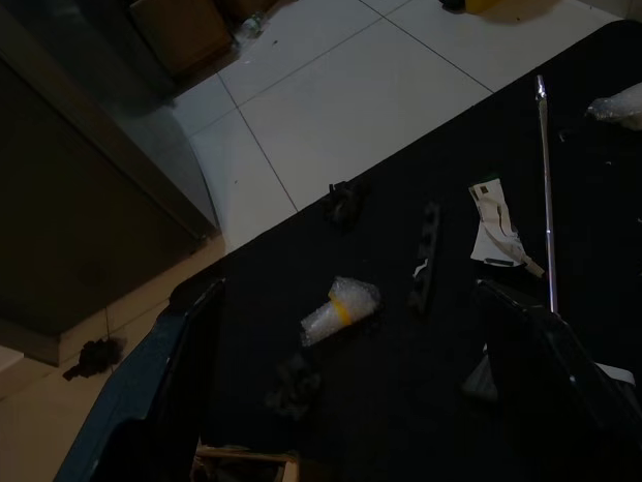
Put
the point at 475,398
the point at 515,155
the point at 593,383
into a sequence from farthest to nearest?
the point at 515,155 → the point at 475,398 → the point at 593,383

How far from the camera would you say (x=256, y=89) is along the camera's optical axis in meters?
1.082

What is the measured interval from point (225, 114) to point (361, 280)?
2.110 ft

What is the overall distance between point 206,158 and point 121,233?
32.0cm

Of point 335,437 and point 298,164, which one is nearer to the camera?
point 335,437

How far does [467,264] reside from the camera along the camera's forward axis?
625 mm

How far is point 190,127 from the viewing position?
1.091m

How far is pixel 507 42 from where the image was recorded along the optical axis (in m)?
0.866

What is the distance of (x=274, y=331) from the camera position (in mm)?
680

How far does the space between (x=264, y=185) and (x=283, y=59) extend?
0.435 meters

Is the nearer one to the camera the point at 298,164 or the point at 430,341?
the point at 430,341

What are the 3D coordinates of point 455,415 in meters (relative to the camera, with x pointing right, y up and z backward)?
(0.175, -0.227, -0.528)

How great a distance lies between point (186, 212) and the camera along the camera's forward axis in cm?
77.0

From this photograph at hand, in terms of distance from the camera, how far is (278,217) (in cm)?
82.7

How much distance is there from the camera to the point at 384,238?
70.0cm

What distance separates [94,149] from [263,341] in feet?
1.343

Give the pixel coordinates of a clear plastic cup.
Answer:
[340,309]

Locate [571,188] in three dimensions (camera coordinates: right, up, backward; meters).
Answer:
(0.388, 0.081, -0.628)
